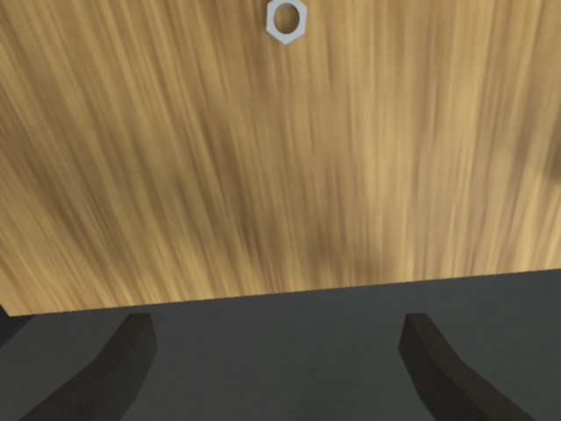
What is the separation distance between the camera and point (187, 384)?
1407 millimetres

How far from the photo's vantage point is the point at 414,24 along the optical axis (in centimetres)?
10.1

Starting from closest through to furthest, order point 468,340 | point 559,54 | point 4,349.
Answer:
point 559,54, point 468,340, point 4,349

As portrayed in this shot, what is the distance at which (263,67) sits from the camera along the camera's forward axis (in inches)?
4.30

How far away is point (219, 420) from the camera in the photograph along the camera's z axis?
1525 mm

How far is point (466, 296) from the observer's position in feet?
3.63

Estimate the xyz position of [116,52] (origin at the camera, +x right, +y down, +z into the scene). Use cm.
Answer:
(-6.1, -5.9, 10.9)

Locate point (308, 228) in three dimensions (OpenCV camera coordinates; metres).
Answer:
(0.013, 0.008, 0.138)

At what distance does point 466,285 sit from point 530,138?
117.5 cm

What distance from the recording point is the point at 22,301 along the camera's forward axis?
166mm

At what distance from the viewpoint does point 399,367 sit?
129.4 centimetres

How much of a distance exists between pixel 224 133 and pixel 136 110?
0.04m

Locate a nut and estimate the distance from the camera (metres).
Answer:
(278, 6), 0.096 metres

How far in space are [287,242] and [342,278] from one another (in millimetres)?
35

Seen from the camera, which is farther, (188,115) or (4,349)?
(4,349)

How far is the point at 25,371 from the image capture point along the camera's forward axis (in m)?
1.42

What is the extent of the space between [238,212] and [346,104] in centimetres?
6.6

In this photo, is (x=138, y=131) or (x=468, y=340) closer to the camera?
(x=138, y=131)
